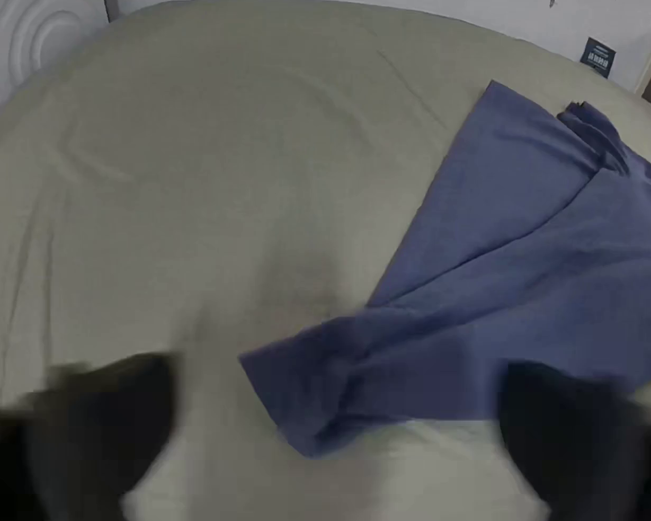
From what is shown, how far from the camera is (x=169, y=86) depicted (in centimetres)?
30.7

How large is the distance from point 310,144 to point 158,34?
0.555m

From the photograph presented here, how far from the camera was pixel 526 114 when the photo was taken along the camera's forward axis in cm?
29.0

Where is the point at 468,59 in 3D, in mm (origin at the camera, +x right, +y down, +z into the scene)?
(261, -361, 422)

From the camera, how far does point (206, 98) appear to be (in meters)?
0.288

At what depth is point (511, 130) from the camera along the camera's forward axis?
27.6cm

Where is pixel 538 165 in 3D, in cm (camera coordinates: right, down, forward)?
(22.3, -9.4, 25.2)

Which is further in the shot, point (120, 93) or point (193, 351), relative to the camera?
point (120, 93)

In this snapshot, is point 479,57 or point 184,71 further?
point 479,57

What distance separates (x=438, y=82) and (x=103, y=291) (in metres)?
0.436

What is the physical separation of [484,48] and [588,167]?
1.462ft

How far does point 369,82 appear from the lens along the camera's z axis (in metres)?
0.321

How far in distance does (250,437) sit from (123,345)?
0.310ft

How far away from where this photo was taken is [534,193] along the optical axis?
9.03 inches

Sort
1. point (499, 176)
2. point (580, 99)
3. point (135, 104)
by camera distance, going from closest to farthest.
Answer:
point (499, 176)
point (135, 104)
point (580, 99)

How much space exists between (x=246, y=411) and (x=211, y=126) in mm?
247

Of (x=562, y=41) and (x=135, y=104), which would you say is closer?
(x=135, y=104)

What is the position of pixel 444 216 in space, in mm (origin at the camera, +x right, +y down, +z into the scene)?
(89, -32, 212)

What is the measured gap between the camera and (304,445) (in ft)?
0.425

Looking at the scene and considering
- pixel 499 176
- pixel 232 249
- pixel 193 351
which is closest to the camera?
pixel 193 351

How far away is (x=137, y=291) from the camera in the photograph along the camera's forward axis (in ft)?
0.574

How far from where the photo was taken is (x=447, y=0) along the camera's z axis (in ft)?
2.162

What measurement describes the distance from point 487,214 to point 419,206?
5.8cm
